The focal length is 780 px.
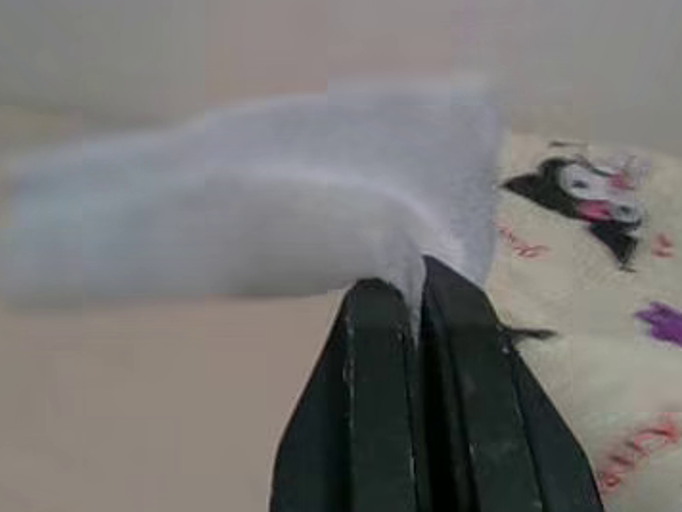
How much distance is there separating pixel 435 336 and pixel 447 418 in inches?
0.45

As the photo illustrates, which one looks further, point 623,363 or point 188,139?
point 623,363

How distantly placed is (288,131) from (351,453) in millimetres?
72

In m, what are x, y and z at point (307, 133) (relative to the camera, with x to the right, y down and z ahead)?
(-0.006, -0.021, 0.130)

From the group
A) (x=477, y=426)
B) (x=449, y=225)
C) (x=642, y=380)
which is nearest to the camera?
(x=477, y=426)

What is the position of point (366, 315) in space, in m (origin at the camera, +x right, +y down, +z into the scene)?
(0.003, 0.007, 0.091)

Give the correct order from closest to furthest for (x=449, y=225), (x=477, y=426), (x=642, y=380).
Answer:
(x=477, y=426) → (x=449, y=225) → (x=642, y=380)

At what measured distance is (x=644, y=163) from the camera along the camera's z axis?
1064 mm

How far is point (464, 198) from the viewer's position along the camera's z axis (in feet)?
0.411

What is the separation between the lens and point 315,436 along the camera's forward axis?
76mm

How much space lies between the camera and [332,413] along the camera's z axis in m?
0.078

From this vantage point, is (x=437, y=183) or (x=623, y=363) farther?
(x=623, y=363)

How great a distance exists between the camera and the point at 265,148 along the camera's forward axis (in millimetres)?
132

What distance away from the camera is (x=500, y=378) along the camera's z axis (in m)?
0.081

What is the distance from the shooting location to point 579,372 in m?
0.616

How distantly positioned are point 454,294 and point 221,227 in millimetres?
54

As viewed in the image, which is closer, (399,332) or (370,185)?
(399,332)

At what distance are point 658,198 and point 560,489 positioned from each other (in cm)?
102.7

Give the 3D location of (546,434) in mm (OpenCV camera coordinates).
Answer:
(20, 17, 78)

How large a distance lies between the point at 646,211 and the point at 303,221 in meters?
0.954

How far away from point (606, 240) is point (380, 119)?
86.0 cm

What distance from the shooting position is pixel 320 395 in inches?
3.17

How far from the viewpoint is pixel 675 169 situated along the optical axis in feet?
3.500
